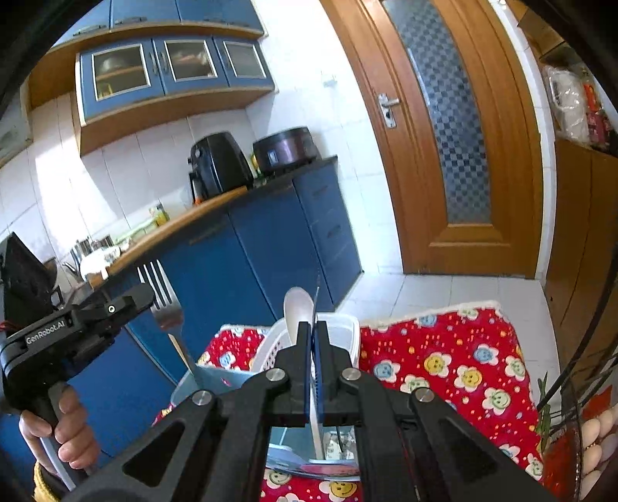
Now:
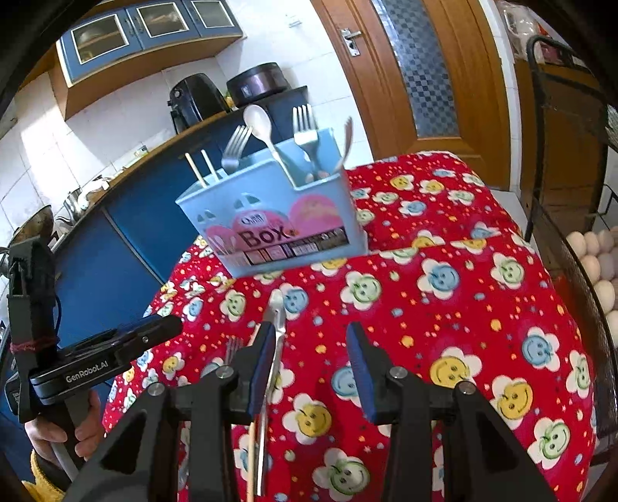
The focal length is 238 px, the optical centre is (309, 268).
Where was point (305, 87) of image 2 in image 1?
[336, 157]
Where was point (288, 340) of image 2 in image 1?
out of view
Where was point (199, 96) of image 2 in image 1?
[221, 160]
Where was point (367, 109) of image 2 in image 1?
[399, 188]
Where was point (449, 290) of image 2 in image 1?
out of view
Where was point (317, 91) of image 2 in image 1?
[348, 163]
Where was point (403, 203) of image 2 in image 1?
hidden
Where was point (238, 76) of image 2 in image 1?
[266, 139]
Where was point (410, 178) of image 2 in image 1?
[448, 359]
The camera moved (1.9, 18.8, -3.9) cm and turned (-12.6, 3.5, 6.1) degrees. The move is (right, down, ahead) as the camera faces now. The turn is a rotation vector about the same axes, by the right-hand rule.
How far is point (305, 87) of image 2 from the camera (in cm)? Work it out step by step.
In image 1: (336, 157)
Lens distortion: too large to triangulate
Estimated depth ≈ 110.3 cm
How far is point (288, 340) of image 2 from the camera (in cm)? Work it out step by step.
In image 1: out of view, so can't triangulate
Estimated depth ≈ 21.5 cm
